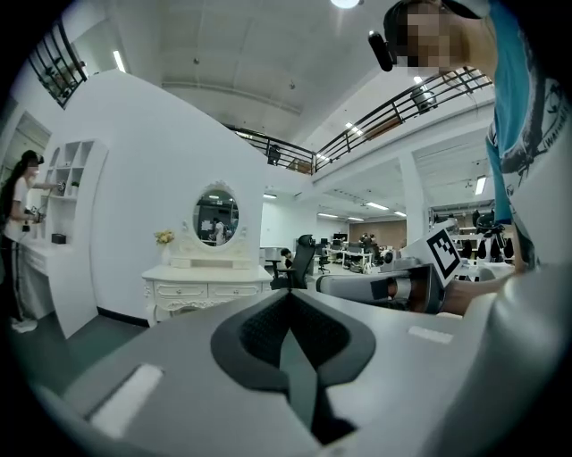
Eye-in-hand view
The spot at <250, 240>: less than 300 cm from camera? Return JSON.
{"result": true}
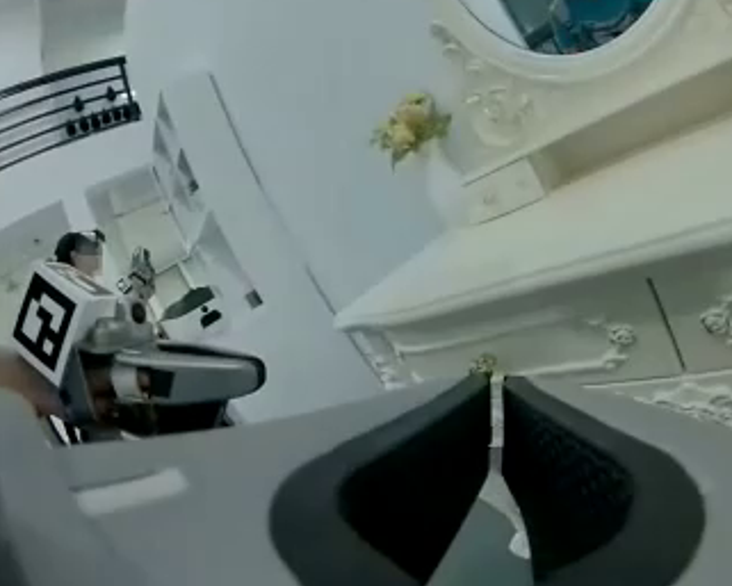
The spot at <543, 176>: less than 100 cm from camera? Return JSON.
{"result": true}
